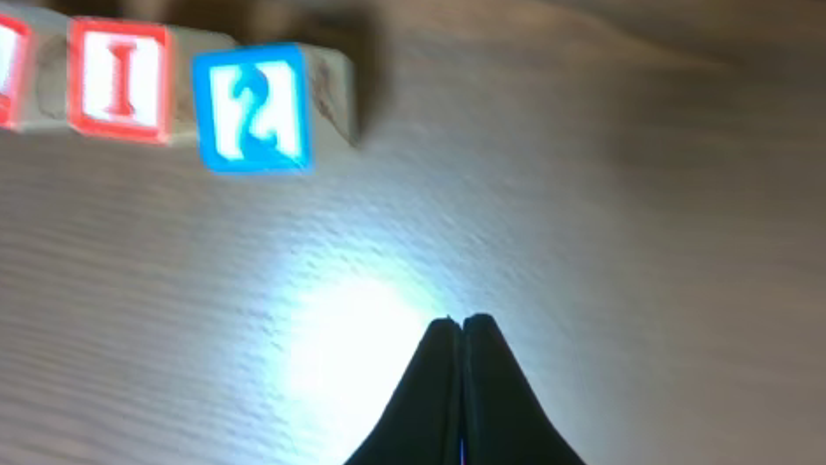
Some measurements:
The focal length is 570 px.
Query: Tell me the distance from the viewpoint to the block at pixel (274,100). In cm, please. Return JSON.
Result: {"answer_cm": 13.9}
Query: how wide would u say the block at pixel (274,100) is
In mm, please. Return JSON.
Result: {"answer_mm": 41}
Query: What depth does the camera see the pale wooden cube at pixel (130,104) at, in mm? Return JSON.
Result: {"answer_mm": 147}
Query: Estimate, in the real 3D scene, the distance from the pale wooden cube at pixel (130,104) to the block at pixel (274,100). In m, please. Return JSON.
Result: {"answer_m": 0.041}
